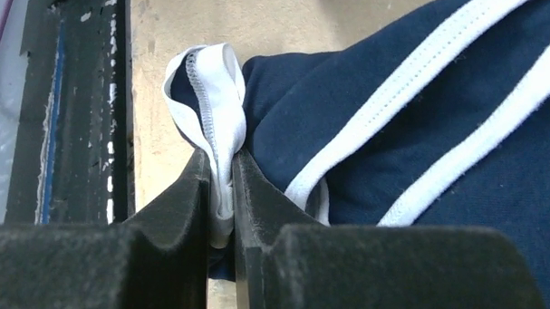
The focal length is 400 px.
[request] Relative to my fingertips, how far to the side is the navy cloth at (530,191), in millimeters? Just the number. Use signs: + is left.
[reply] -69
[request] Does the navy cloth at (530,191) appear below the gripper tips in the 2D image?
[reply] yes
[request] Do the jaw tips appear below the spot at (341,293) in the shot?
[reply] no
